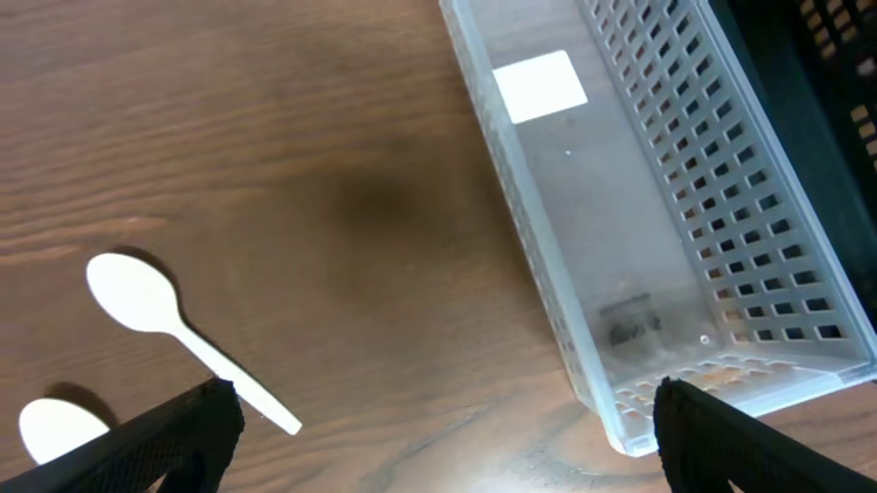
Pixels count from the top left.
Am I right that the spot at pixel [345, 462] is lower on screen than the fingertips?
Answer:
Yes.
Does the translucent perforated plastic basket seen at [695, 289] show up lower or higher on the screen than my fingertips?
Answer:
Higher.
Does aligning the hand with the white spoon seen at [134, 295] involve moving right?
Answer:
No.
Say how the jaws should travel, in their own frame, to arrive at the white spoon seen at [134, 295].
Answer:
7.9 in left, then 3.2 in down, then 6.8 in forward.
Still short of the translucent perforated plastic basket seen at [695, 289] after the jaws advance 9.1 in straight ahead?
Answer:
No.
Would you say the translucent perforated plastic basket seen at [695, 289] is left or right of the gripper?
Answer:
Right.
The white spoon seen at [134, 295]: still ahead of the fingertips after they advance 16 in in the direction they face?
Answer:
No.
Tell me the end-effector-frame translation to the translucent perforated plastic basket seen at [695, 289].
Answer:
6.5 in right, then 3.1 in down, then 7.0 in forward.
